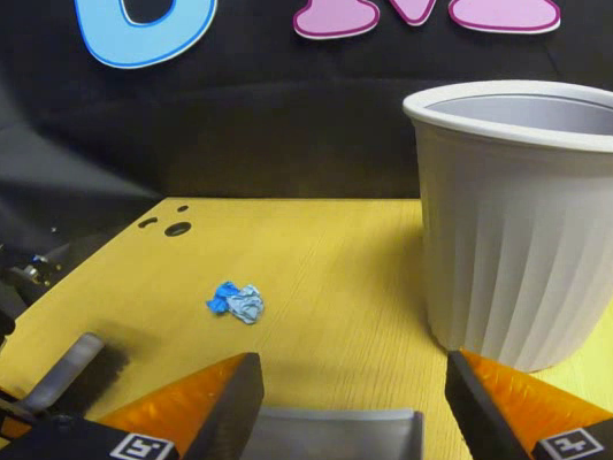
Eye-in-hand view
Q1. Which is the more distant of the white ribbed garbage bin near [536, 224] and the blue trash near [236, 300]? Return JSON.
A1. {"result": "blue trash"}

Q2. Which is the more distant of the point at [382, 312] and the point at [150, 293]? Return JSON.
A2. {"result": "point at [150, 293]"}

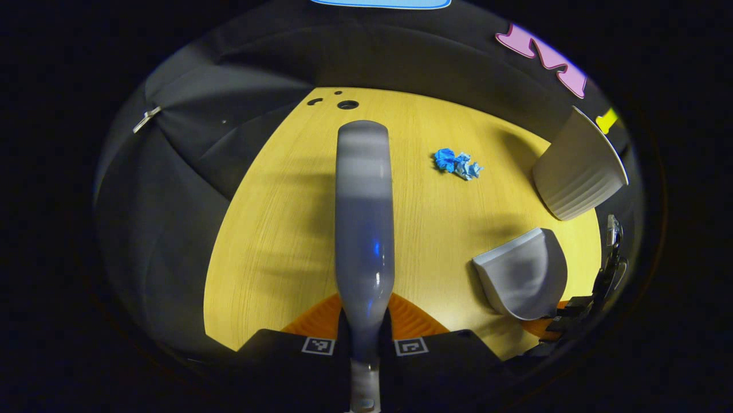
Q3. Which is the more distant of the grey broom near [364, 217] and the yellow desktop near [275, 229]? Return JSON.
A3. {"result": "yellow desktop"}

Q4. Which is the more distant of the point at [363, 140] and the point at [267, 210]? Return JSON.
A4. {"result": "point at [267, 210]"}

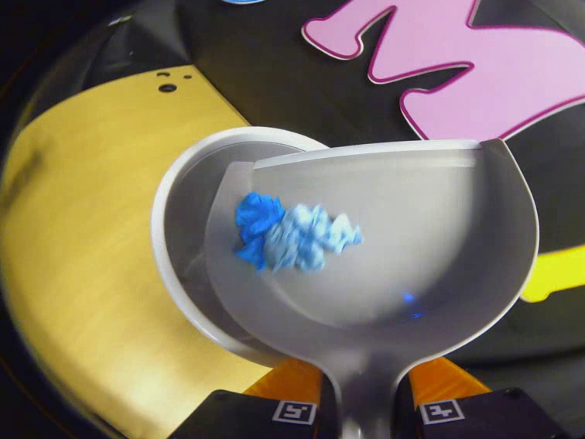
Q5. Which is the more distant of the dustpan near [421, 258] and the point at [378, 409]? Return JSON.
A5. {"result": "dustpan near [421, 258]"}

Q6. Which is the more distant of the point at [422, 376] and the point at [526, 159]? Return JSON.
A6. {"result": "point at [526, 159]"}

